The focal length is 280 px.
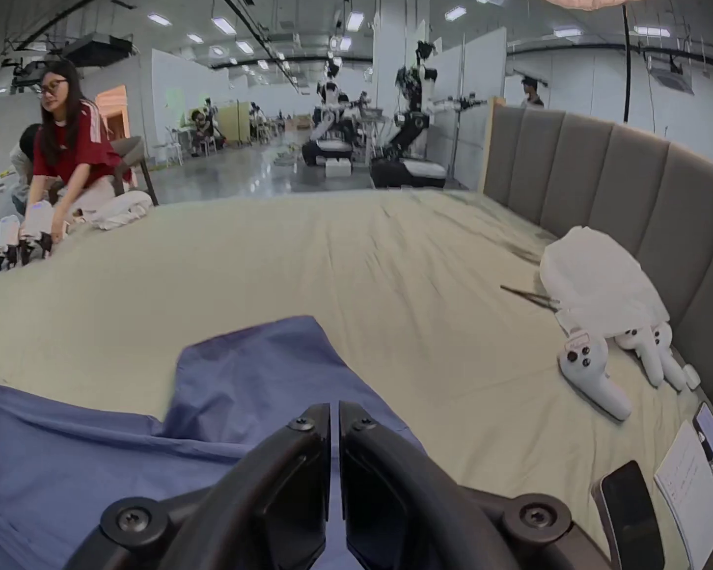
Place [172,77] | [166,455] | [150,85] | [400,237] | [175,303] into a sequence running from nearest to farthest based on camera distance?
1. [166,455]
2. [175,303]
3. [400,237]
4. [150,85]
5. [172,77]

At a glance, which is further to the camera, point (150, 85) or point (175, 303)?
point (150, 85)

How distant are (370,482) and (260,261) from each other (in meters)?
0.453

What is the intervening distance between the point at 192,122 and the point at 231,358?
7102mm

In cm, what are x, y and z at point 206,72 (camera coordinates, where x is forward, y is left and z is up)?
(500.7, 368.2, 539.9)

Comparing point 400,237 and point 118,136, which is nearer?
point 400,237

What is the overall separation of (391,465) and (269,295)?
1.171ft

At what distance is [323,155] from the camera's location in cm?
355.9

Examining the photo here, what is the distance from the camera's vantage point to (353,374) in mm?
275

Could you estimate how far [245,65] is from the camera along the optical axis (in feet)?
17.112

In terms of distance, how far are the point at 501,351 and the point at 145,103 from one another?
739.8 centimetres

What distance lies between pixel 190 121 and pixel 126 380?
7227 millimetres

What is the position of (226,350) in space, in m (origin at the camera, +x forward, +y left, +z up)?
(0.280, 0.142, -0.073)

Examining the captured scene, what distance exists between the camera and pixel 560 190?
58.2 centimetres

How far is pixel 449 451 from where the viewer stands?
0.215 meters

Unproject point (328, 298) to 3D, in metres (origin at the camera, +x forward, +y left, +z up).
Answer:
(0.397, 0.040, -0.019)

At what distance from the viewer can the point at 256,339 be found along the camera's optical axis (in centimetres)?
28.9

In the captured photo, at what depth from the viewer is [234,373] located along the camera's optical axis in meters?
0.262

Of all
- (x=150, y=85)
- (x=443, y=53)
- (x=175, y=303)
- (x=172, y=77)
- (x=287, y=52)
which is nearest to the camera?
(x=175, y=303)

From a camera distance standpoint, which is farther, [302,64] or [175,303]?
[302,64]

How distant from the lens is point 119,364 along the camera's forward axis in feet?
0.833

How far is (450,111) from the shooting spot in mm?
2051

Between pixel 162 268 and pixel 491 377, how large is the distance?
0.561m
